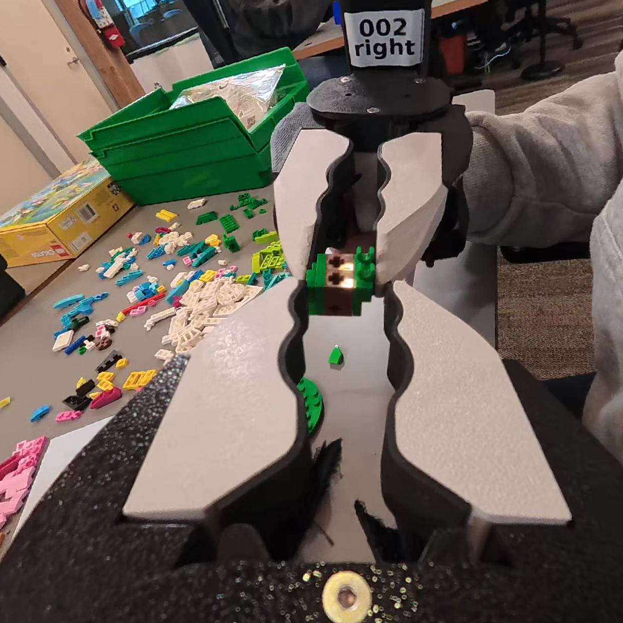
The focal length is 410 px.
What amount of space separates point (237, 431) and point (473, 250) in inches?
11.97

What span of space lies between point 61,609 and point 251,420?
1.44 inches

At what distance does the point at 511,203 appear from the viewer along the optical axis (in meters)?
0.276

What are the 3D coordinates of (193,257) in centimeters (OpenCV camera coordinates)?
(-13.5, -6.3, 49.2)

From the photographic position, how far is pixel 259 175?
22.90 inches

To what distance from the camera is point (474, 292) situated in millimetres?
296

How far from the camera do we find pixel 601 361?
0.681 ft

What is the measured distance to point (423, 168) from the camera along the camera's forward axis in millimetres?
169

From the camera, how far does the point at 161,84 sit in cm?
425.4

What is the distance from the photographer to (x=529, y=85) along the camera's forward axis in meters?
2.407

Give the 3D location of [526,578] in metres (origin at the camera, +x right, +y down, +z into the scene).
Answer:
(0.028, 0.034, 0.049)

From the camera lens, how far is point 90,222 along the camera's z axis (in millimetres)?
659

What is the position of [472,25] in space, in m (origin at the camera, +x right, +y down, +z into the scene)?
(1.031, -1.802, 2.515)

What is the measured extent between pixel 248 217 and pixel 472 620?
521mm

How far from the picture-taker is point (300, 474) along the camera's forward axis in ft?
0.246
